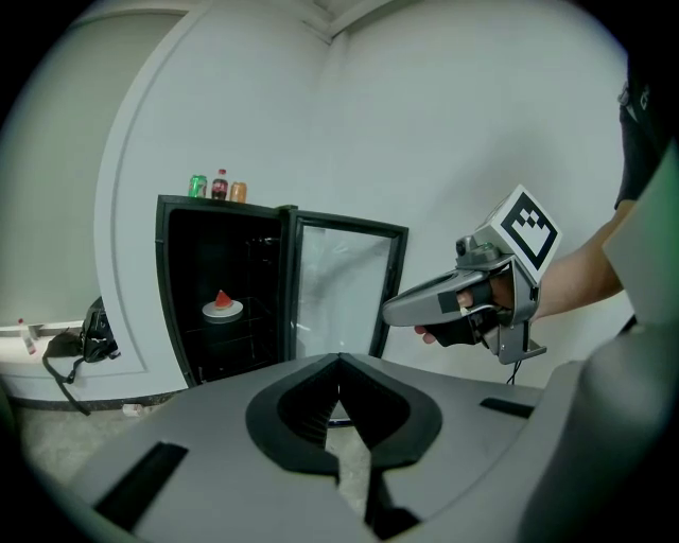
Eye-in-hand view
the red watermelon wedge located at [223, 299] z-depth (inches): 22
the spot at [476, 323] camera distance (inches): 6
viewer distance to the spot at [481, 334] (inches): 6
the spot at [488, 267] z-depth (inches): 5
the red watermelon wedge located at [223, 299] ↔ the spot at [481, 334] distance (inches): 30
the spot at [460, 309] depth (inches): 5
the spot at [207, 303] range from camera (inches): 24
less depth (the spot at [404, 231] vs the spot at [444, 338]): spot at [444, 338]
